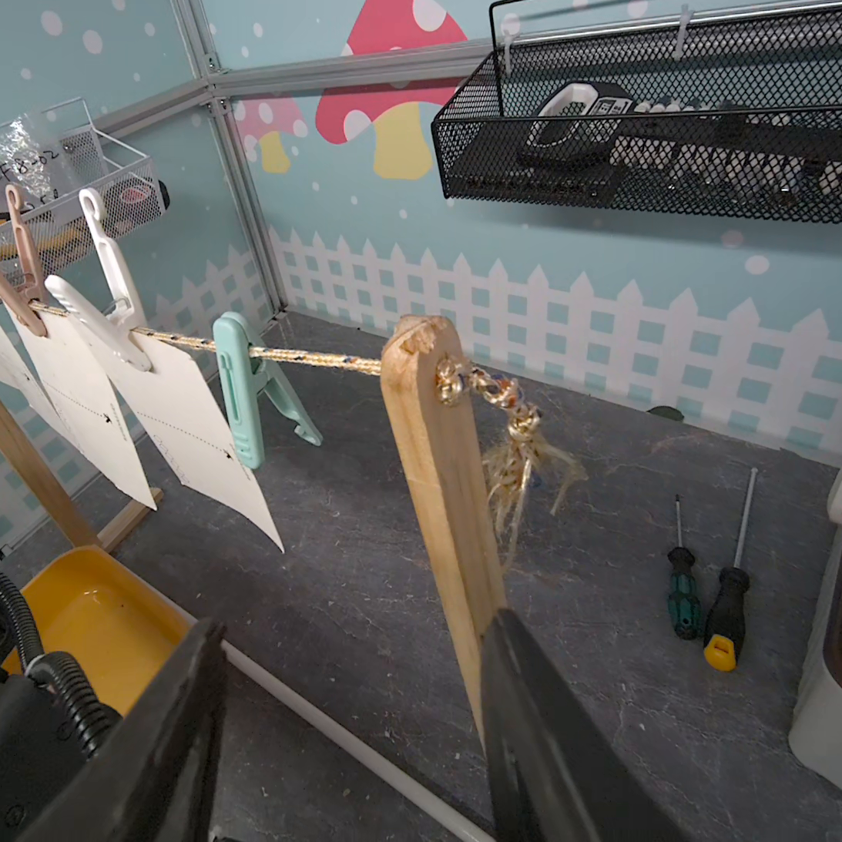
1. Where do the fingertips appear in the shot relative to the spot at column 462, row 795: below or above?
above
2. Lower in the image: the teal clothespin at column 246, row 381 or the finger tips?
the finger tips
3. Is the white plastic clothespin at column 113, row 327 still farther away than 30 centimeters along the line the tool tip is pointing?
no
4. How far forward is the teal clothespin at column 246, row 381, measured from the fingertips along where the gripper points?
10.6 centimeters
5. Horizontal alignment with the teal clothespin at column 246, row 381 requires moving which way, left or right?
left
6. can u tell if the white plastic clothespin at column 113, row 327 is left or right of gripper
left
